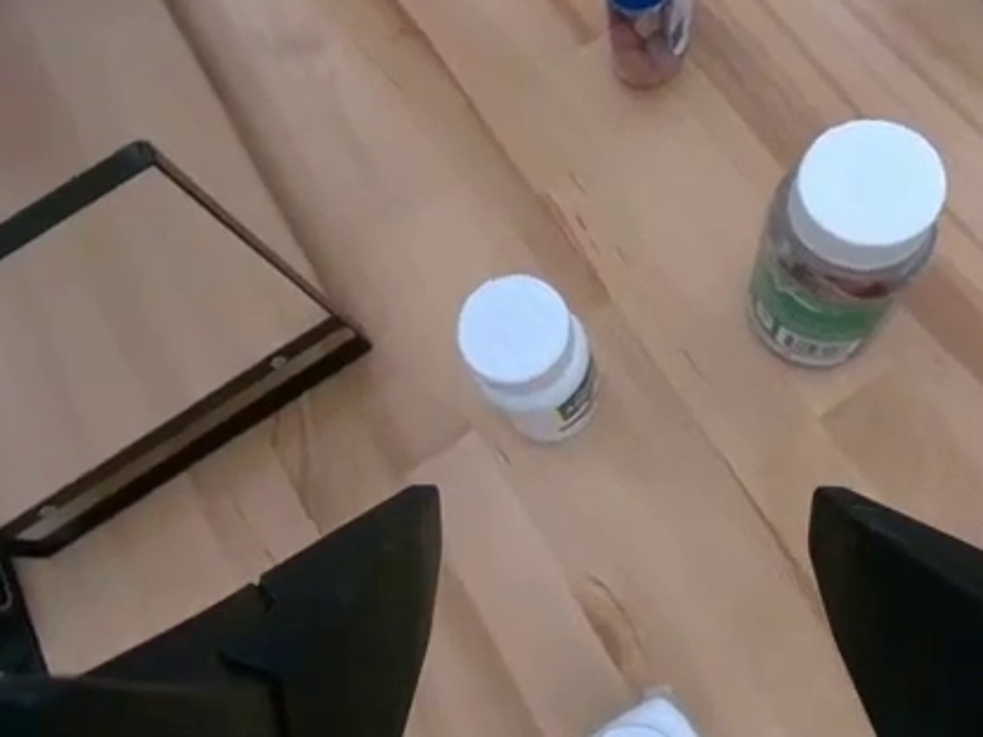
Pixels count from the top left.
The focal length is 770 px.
Prompt: Placing a thin print of this photo face down on a lightbox and looking down through the paper, which side would the blue-capped bottle at pixel column 653, row 27 appear on: left or right?
Response: left

Prompt: Counting pixel rows from the top of the image, which of the small white bottle at pixel column 523, row 338 or the blue-capped bottle at pixel column 653, row 27 has the higher row index?
Response: the small white bottle

